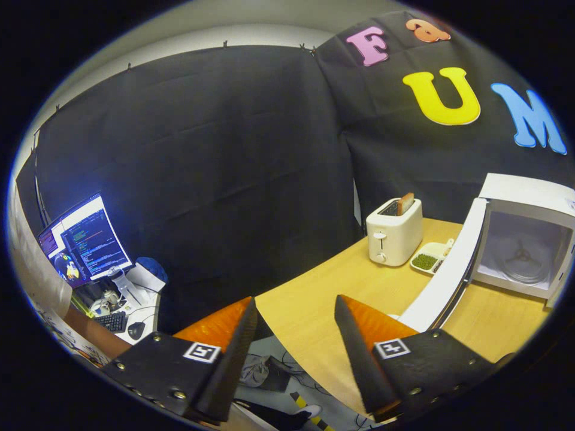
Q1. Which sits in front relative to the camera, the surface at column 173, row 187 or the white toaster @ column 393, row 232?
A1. The white toaster @ column 393, row 232, I think.

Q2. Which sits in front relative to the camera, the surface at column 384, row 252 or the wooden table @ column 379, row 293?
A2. The wooden table @ column 379, row 293, I think.

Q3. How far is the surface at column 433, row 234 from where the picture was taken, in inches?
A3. The camera is 23.5 in from the surface at column 433, row 234.

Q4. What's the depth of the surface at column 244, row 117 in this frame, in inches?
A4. Maybe 29.6 in.

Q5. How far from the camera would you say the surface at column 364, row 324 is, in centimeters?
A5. It's 9.0 cm away.

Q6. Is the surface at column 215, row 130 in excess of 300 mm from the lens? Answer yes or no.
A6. Yes.

